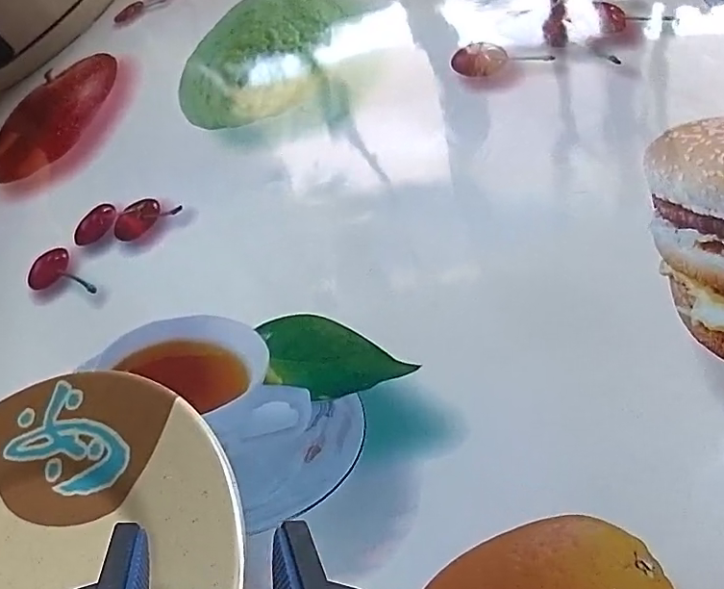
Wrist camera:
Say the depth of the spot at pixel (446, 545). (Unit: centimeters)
12.1 centimetres
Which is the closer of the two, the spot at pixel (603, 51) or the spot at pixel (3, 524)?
the spot at pixel (3, 524)
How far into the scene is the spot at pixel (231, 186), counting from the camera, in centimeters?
19.2 centimetres
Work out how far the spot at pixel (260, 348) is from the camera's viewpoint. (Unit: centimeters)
15.8 centimetres
